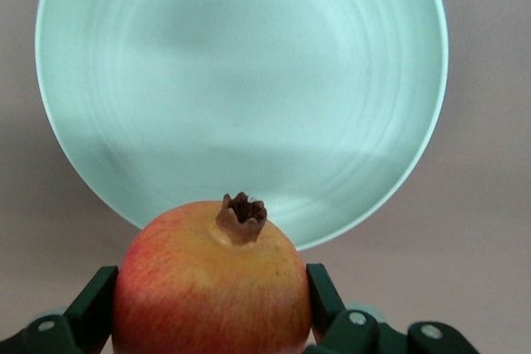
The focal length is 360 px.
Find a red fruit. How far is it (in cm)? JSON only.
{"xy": [212, 285], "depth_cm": 11.4}
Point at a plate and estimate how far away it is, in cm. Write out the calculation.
Pixel: (264, 61)
Edge pixels: (40, 87), (445, 87)
Apparent span = 445 - 40 = 405 px
Real span ~ 22.8 cm
Depth = focal length * real span / apparent span = 360 * 22.8 / 405 = 20.3 cm
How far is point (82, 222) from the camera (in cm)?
27.7
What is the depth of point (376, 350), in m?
0.099
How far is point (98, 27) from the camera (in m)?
0.210
